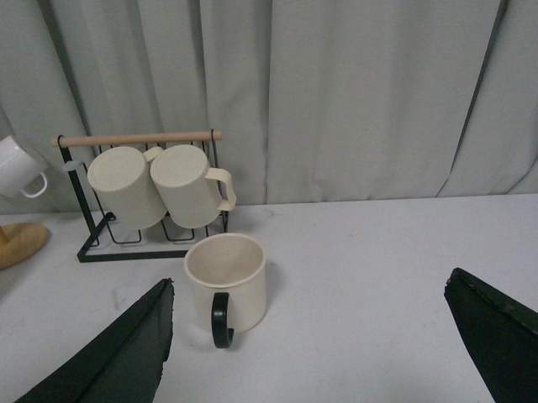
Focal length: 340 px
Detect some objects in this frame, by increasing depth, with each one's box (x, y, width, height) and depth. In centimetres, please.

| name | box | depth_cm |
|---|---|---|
| white cup | [87, 146, 79, 83] | 41.7 |
| white cup | [150, 145, 86, 83] | 41.8 |
| white cup | [184, 233, 82, 115] | 45.7 |
| white cup | [0, 136, 48, 62] | 47.8 |
| black metal dish rack | [55, 129, 174, 134] | 47.9 |
| gray curtain | [0, 0, 538, 213] | 51.1 |

